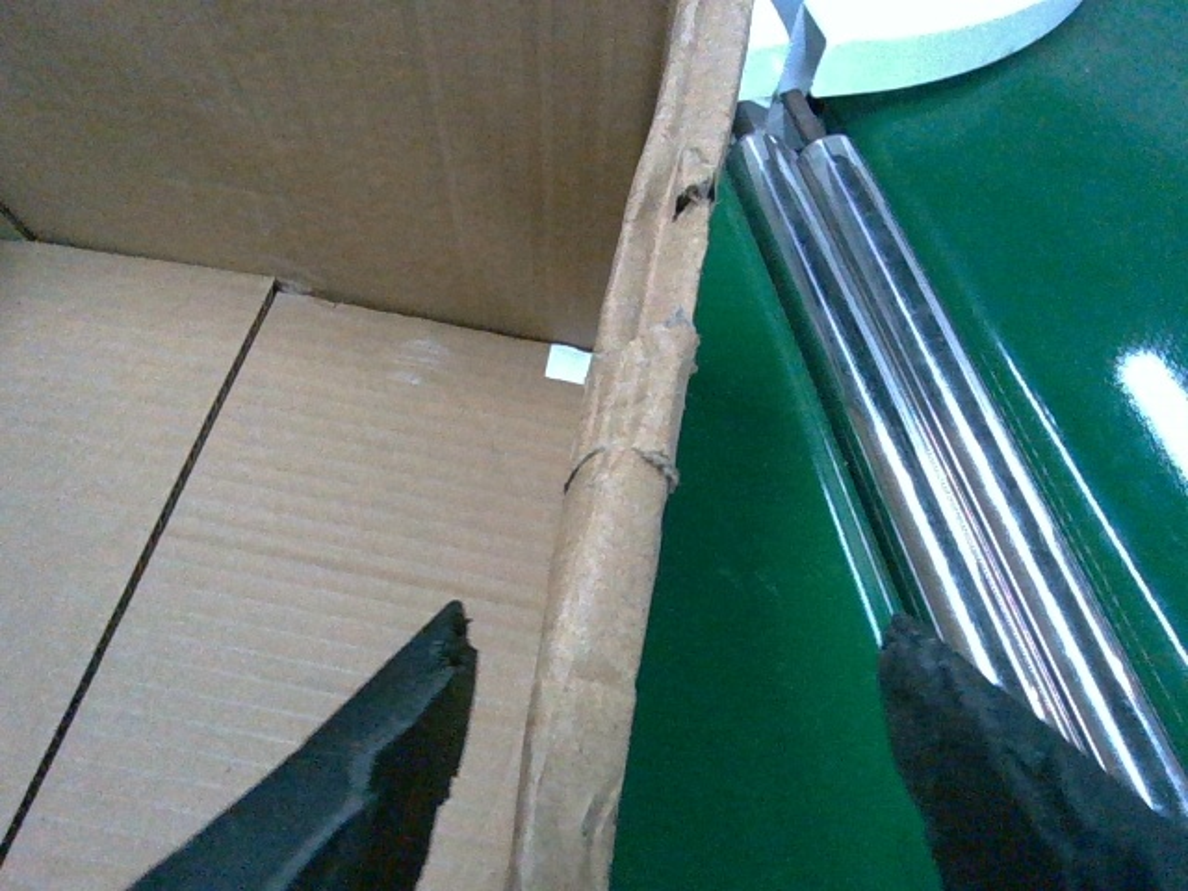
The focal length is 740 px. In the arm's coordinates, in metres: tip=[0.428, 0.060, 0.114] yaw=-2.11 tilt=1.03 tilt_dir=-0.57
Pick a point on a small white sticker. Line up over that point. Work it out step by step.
Small white sticker: pixel (567, 366)
Spot straight below the gripper: (611, 766)
Offset right in the image ≈ -0.020 m
Offset up in the image ≈ 0.151 m
Image right, in the arm's axes = (cos(yaw), sin(yaw)) = (cos(-2.11), sin(-2.11)) = (-0.513, -0.858)
Image up, in the arm's axes = (-sin(yaw), cos(yaw)) = (0.858, -0.513)
Move = offset right × image right + offset up × image up = -0.020 × (-0.513, -0.858) + 0.151 × (0.858, -0.513) = (0.140, -0.060) m
New position = tip + move = (0.428, 0.060) + (0.140, -0.060) = (0.568, 0.000) m
Distance to move = √(0.140² + (-0.060)²) = 0.152 m
Lined up already (within 0.02 m)? 0.152 ≥ 0.02, so no
